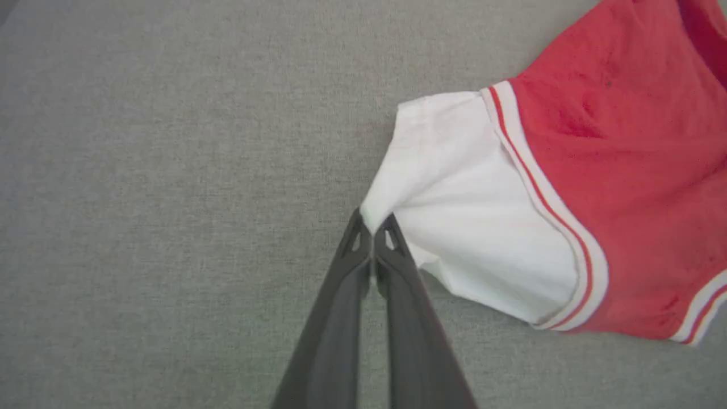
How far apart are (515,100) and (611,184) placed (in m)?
0.076

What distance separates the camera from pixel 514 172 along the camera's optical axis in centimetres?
15.5

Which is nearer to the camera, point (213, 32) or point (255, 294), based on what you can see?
point (255, 294)

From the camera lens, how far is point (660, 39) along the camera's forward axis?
0.190 meters

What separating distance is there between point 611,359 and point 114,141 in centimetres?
31.1

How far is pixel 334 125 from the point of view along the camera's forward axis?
0.169 metres

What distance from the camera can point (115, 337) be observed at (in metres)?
0.129

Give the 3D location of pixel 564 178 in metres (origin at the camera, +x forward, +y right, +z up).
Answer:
(0.160, 0.118, 0.008)

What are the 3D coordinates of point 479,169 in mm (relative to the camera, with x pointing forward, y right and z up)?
(150, 63, 13)

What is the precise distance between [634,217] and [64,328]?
31.3cm

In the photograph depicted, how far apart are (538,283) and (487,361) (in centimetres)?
4.8

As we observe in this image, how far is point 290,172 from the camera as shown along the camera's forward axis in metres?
0.158

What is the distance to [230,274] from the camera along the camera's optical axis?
14.1cm

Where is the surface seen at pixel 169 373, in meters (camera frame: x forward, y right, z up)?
(0.126, -0.092, -0.087)

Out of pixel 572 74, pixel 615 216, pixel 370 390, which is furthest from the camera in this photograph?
pixel 572 74

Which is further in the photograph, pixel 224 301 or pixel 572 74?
pixel 572 74

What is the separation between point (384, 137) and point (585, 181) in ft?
0.400

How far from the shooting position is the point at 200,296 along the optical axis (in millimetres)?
137

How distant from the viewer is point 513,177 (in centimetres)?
15.4

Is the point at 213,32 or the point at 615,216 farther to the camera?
the point at 213,32

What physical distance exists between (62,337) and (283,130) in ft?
0.507

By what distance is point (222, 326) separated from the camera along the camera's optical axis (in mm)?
134

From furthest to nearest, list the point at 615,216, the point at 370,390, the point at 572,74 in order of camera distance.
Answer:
1. the point at 572,74
2. the point at 615,216
3. the point at 370,390
